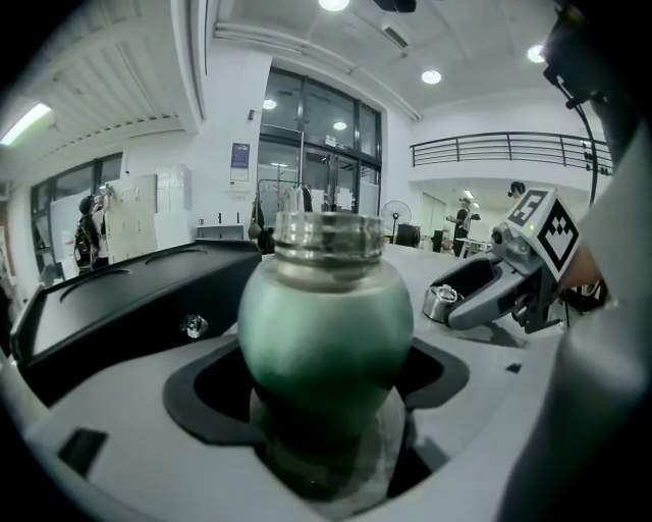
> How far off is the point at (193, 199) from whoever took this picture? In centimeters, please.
Looks like 191.5cm.
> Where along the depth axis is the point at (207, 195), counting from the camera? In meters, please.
Roughly 2.023m.
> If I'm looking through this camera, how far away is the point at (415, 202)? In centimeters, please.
Roughly 507.6cm from the viewpoint.
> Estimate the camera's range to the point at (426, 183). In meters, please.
Close to 4.474m.
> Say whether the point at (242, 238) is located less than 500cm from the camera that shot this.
yep
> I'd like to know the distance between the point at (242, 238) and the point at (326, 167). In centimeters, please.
It comes to 248.6cm.
